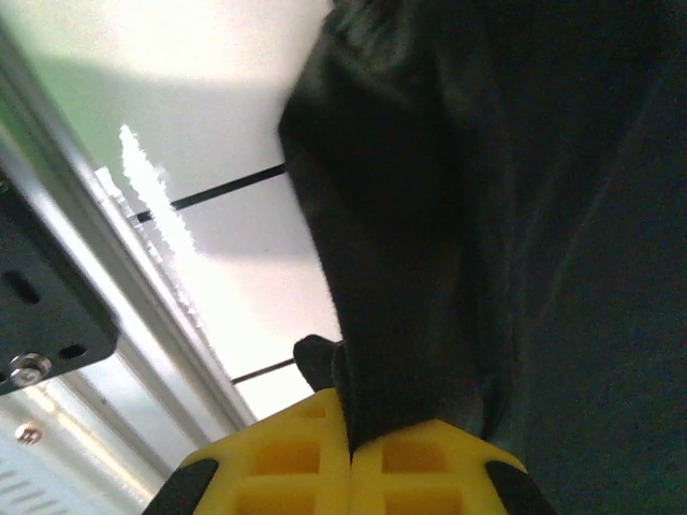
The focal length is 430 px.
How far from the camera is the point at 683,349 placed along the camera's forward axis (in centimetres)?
26.9

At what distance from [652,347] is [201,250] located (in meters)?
0.276

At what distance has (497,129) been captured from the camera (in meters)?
0.170

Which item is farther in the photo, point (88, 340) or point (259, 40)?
point (88, 340)

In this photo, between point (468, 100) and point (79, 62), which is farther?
point (468, 100)

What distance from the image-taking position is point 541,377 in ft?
0.850

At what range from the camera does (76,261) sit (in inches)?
6.62

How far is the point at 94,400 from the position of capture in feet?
0.679

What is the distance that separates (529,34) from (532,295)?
0.125m

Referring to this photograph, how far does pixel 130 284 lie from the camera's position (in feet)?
0.587

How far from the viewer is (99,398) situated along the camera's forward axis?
206 mm

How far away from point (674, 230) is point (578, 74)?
0.112 meters

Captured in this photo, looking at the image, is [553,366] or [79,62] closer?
[79,62]

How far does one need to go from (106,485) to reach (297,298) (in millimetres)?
162

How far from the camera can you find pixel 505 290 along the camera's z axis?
198 millimetres

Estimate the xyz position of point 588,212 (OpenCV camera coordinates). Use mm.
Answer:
(120, -23, 204)

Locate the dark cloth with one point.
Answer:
[429,247]

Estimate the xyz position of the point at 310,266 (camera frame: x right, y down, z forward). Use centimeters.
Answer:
(-1.4, 0.3, 19.2)
